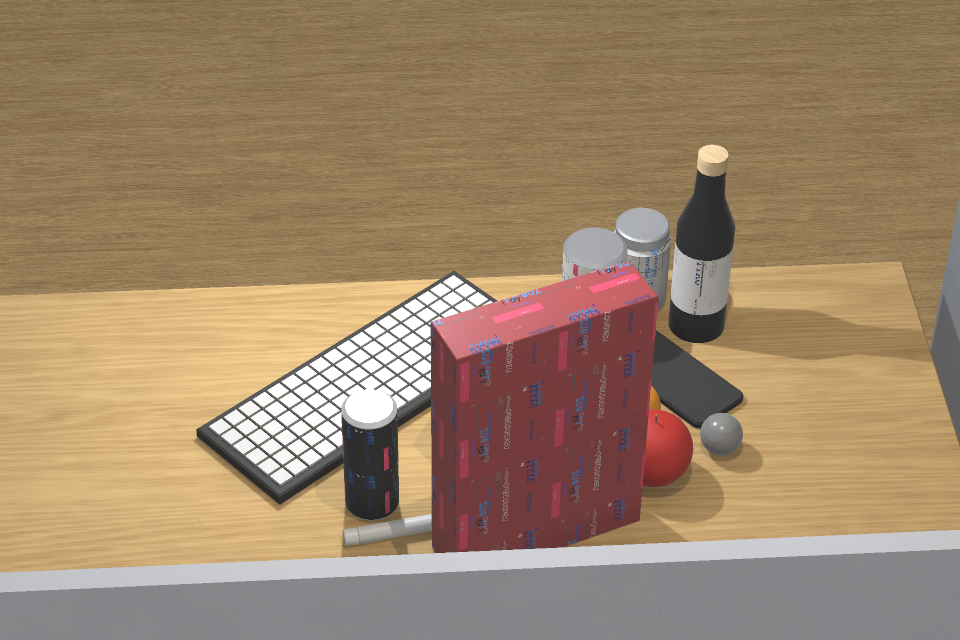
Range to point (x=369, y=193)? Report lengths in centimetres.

376

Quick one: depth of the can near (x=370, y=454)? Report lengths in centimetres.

216

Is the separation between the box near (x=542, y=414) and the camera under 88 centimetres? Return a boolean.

False

